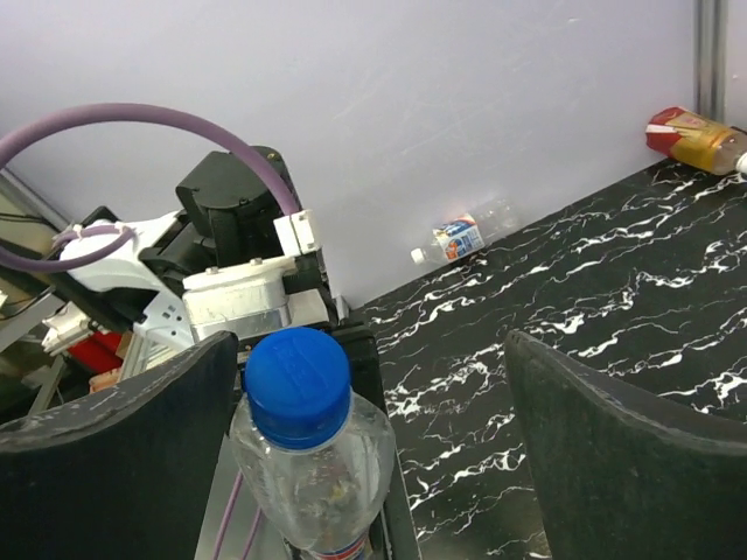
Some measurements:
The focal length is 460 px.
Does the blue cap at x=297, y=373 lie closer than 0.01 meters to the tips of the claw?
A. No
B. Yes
A
